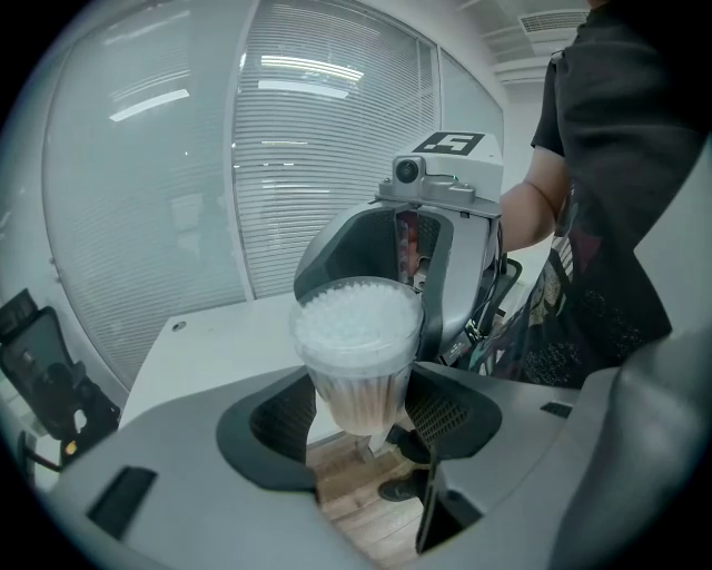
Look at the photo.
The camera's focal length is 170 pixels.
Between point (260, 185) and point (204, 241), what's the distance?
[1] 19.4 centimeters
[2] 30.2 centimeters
[2] 30.2 centimeters
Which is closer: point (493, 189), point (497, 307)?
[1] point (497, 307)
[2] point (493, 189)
[2] point (493, 189)
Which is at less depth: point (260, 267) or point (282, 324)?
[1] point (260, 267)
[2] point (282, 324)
[2] point (282, 324)
